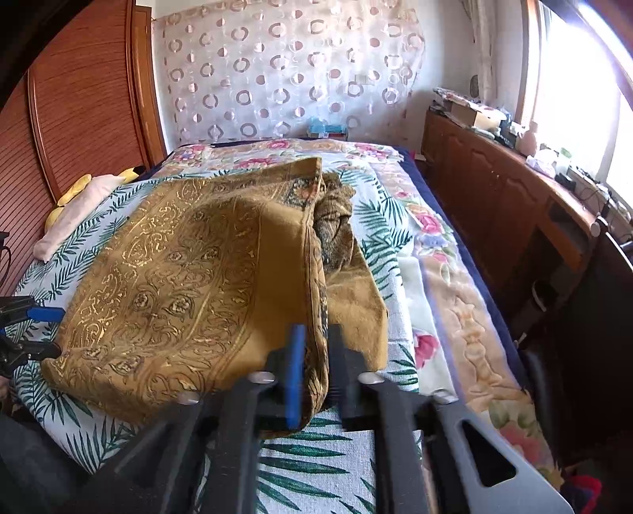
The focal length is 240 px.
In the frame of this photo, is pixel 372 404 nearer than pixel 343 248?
Yes

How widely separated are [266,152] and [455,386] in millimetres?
1356

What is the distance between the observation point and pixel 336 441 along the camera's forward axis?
15.3cm

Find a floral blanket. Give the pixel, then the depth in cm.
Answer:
[447,276], 59.1 cm

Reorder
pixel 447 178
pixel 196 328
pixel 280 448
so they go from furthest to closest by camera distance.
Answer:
pixel 447 178 → pixel 196 328 → pixel 280 448

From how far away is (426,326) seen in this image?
19.20 inches

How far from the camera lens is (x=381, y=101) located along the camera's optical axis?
5.339ft

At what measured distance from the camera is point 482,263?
1.21 metres

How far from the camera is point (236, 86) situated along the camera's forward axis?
1.55 m

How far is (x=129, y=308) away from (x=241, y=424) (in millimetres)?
215

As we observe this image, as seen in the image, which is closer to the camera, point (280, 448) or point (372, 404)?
point (372, 404)

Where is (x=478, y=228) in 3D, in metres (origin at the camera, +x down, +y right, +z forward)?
(-0.265, 0.978, 1.236)

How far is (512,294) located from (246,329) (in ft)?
4.38

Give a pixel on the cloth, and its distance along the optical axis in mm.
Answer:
(190, 285), 224 mm

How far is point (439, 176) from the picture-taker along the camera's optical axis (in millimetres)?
1659

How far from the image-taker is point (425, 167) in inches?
72.09

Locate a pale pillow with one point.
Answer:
[75, 218]

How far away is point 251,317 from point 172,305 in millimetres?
83

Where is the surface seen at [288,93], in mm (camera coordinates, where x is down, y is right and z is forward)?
(-1471, -224, 1642)

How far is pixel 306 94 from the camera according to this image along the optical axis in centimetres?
165.3

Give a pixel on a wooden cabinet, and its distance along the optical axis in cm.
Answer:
[494,189], 106.4 cm
